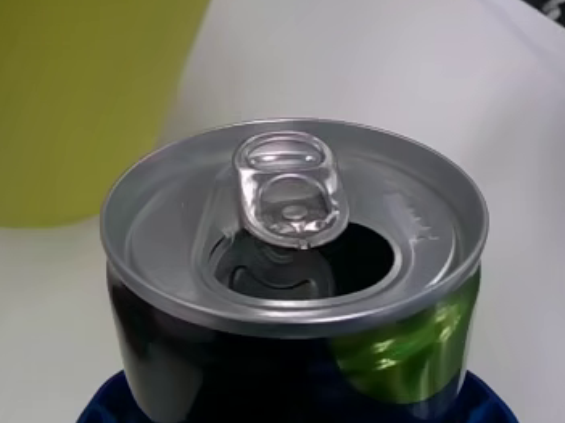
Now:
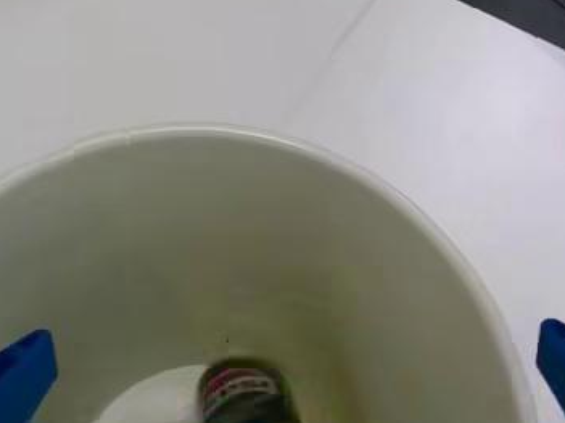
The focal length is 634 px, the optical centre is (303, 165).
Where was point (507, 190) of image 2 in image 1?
[353, 5]
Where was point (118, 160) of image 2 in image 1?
out of view
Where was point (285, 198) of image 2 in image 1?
out of view
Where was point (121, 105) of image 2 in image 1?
out of view
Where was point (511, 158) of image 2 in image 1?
out of view
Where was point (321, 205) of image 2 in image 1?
out of view
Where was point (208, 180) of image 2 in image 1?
out of view
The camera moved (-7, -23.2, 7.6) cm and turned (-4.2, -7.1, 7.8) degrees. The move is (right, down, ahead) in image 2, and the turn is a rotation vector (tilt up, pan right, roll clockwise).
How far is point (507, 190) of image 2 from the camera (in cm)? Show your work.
In image 1: (353, 5)
Lens distortion: small
Without the rotation = (353, 5) rotated by (4.2, 7.1, -7.8) degrees = (409, -59)
Parallax in y = -59 − 190 = -249 px
Pixels from centre = -59 − 165 = -224 px
Depth = (focal length × move down − pixels from centre × move ahead) / parallax = (634 × (-23.2) − (-224) × 7.6) / (-249) = (-14708.8 − (-1702.4)) / (-249) = -13006.4 / (-249) = 52.2 cm
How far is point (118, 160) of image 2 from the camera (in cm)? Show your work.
In image 1: out of view, so can't triangulate
Estimated depth ≈ 23.5 cm
